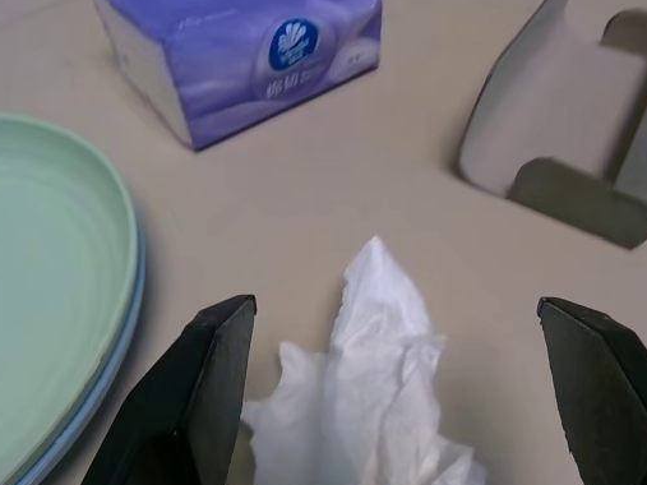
distance from the spot at pixel 333,434 to the spot at pixel 382,56 (inches) = 9
Euclidean distance the spot at pixel 512,277 to the spot at pixel 341,252 (inches) = 3
the spot at pixel 79,475 distance from viewpoint (inches) = 6
the spot at pixel 333,434 distance from lens (inches) = 5
